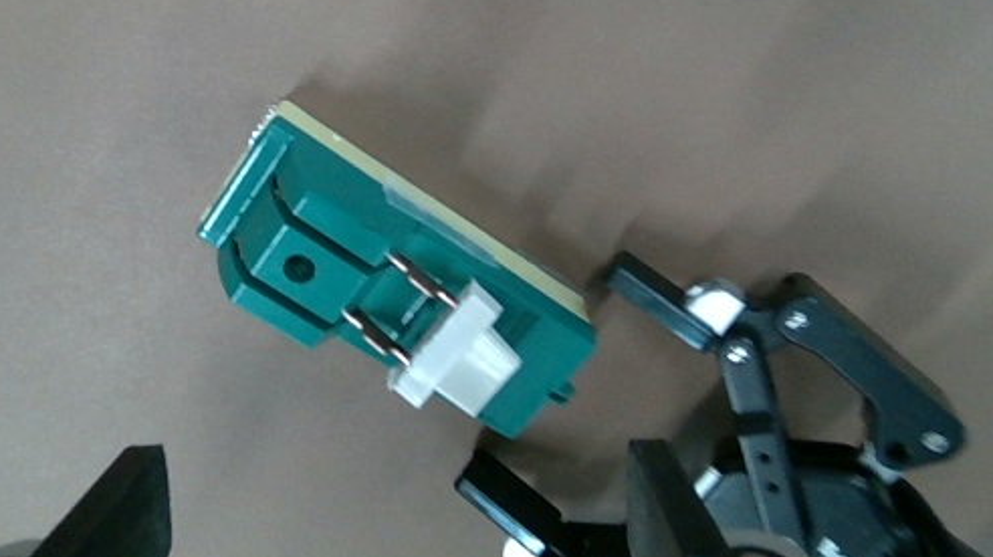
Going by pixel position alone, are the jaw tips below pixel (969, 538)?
no
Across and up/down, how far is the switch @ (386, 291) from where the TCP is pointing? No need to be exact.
7mm left, then 18mm up
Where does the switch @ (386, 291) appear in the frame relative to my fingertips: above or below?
above
